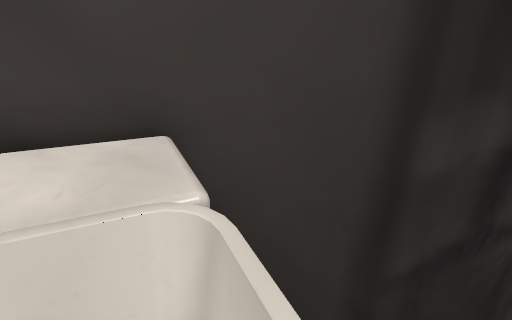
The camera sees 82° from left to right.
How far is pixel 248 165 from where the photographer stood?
0.314 meters

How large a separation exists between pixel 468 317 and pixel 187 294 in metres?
1.002

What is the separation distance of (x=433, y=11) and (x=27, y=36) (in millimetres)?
406

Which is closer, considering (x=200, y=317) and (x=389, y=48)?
(x=200, y=317)

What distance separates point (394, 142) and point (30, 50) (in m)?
0.405

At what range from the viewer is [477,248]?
678 mm

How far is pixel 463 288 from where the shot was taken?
0.732m

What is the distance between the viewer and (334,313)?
0.503 metres

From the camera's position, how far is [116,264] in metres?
0.140

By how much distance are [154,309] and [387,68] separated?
343 millimetres

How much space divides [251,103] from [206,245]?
0.586ft

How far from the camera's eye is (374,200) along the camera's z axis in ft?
1.430

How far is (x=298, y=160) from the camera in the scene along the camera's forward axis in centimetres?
34.2

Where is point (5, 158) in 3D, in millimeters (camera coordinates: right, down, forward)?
(-161, -1, 189)

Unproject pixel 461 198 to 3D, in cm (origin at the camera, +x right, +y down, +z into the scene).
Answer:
(38.6, 7.2, 55.4)

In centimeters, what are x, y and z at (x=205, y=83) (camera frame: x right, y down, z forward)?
(-4.5, -6.8, 26.2)

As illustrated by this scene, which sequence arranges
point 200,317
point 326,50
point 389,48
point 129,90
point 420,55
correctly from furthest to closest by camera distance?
point 420,55 → point 389,48 → point 326,50 → point 129,90 → point 200,317

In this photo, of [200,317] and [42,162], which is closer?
[200,317]

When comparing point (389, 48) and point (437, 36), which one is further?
point (437, 36)

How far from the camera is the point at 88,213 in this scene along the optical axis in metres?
0.137

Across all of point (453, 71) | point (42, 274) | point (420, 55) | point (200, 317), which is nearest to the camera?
point (42, 274)

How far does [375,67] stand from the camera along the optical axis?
343mm

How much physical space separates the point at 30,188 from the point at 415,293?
70.0 cm
